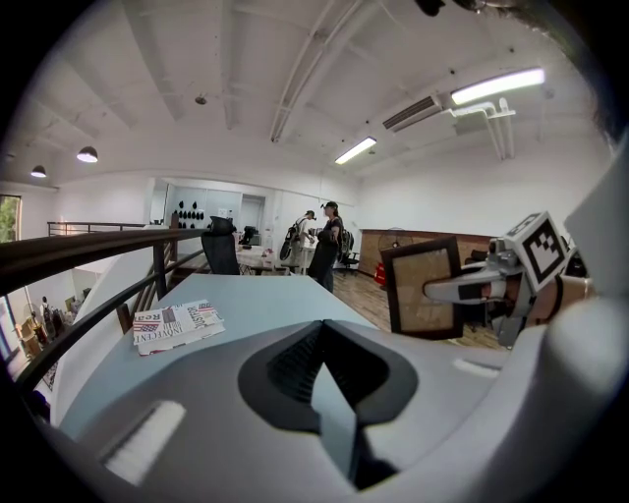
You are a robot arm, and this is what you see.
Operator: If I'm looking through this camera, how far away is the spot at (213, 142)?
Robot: 2.61 metres
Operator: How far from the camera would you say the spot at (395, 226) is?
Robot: 3.27 metres
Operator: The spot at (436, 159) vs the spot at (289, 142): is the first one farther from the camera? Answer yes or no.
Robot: no
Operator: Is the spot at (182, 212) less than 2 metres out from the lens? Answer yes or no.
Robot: no
